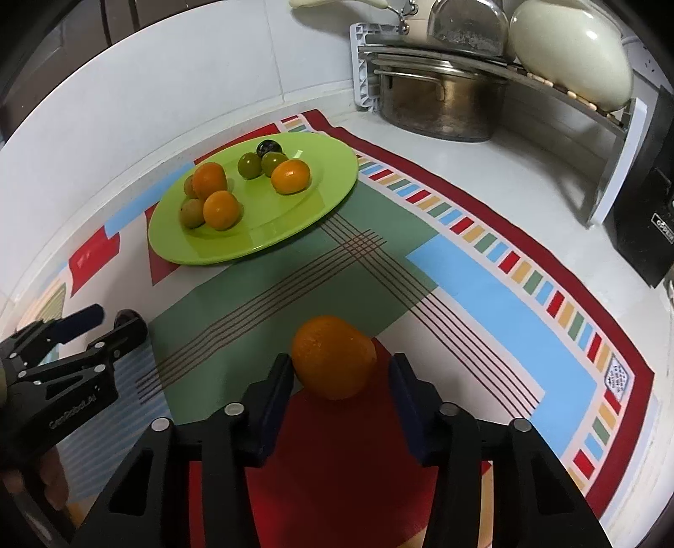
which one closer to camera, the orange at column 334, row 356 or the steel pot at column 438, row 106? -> The orange
